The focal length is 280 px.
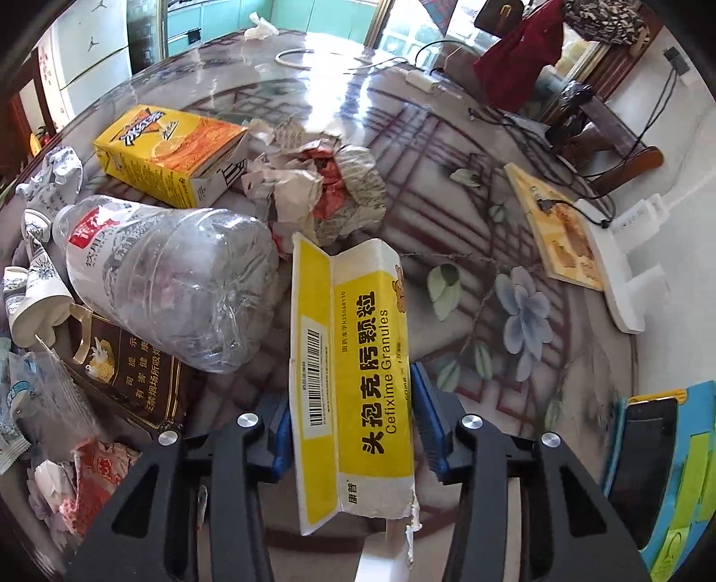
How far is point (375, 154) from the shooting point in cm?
20.8

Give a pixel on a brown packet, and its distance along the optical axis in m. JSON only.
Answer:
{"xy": [130, 371], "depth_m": 0.090}

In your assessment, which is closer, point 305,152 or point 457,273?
point 305,152

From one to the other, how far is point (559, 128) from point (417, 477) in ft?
3.082

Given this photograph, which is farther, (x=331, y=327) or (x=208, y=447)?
(x=331, y=327)

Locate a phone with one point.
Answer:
(645,466)

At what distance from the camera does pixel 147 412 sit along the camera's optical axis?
0.085 m

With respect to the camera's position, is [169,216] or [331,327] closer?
[169,216]

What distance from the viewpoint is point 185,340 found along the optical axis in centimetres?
7.2

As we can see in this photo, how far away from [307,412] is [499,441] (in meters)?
0.064

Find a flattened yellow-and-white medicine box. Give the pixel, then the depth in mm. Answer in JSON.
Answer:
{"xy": [358, 358], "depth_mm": 106}

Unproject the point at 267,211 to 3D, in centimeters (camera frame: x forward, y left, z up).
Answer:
(11.2, 4.0, 4.0)

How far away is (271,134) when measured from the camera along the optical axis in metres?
0.120

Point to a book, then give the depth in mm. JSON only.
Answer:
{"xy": [555, 233], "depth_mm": 236}

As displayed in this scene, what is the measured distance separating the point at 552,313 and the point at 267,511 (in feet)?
0.824

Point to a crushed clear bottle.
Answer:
[170,278]

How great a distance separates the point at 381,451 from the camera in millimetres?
90

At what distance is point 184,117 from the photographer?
0.419ft

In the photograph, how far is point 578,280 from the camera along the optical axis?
221 mm

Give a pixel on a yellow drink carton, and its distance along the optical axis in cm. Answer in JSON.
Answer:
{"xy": [170, 151], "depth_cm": 11.5}

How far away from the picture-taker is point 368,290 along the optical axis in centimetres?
11.3

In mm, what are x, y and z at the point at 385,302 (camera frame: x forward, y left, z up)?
(109, -11, 0)

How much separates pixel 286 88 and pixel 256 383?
0.290 m
